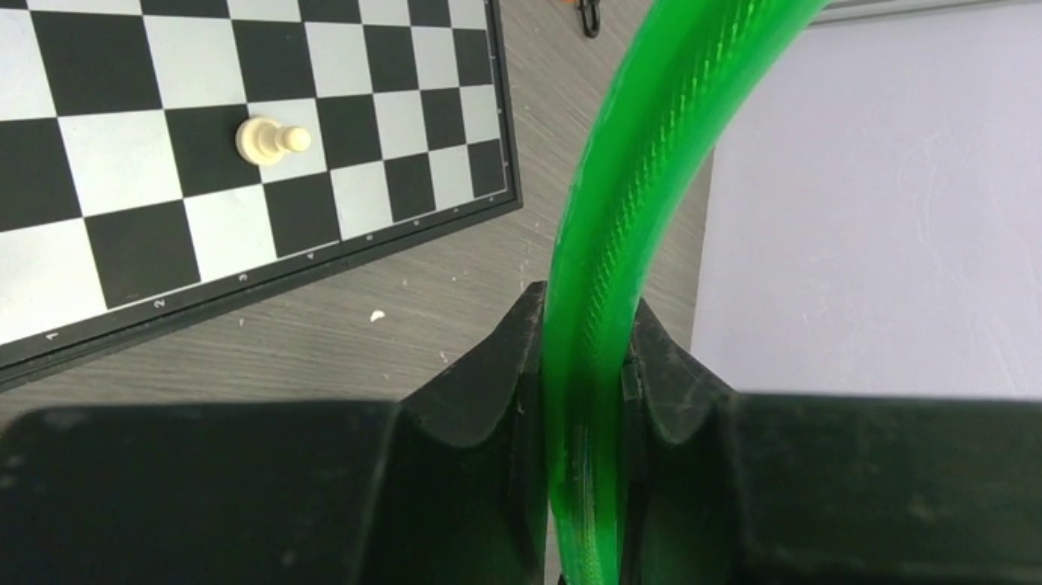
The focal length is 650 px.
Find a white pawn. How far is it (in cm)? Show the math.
Location: (269, 139)
Endpoints: (235, 141), (309, 141)
Size in pixels = 309 - 235 = 74 px
Actual size: about 3.3 cm
Depth = focal length * actual size / size in pixels = 650 * 3.3 / 74 = 29.0 cm
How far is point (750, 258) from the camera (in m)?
0.848
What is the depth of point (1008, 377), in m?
0.684
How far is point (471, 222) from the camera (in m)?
0.415
